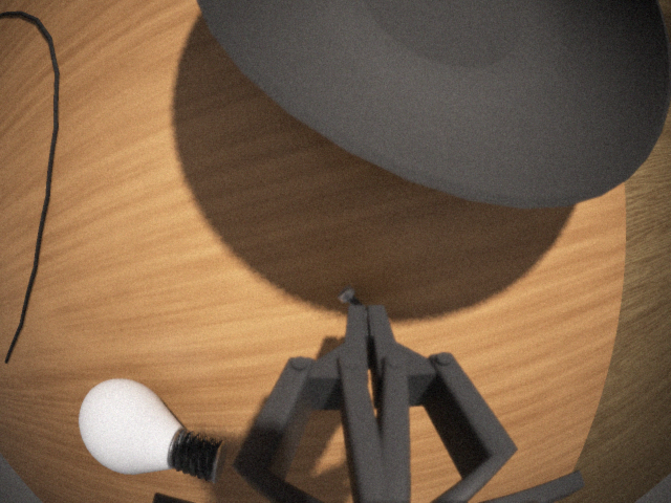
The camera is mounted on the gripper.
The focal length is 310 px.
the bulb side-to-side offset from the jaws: Left by 4.1 inches.
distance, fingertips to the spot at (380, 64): 4.0 inches.
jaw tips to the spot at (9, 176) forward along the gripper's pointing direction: 1.8 inches.
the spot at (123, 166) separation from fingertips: 5.3 inches.
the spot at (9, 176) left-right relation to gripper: Left.
